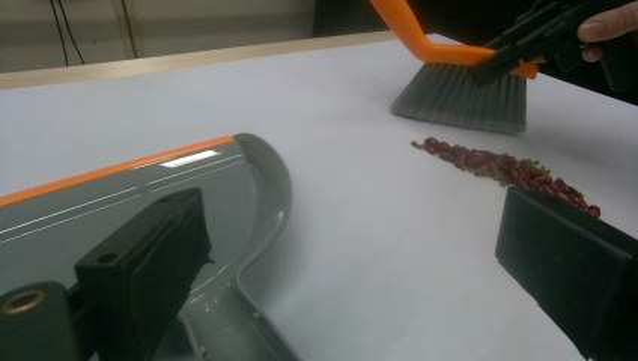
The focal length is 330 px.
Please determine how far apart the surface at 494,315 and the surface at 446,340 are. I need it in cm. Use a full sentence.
From the surface at 494,315 to the surface at 446,340 it is 4 cm.
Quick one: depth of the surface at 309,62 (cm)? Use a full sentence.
In camera coordinates, the surface at 309,62 has a depth of 44 cm.
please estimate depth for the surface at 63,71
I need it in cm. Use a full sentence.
The distance from the camera to the surface at 63,71 comes out to 38 cm.
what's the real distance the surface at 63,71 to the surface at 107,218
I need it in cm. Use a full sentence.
A straight line from the surface at 63,71 to the surface at 107,218 would be 29 cm long.
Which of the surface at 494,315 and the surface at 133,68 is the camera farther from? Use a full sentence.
Looking at the surface at 494,315 and the surface at 133,68, the one further back is the surface at 133,68.
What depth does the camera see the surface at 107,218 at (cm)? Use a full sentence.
The camera is separated from the surface at 107,218 by 20 cm.
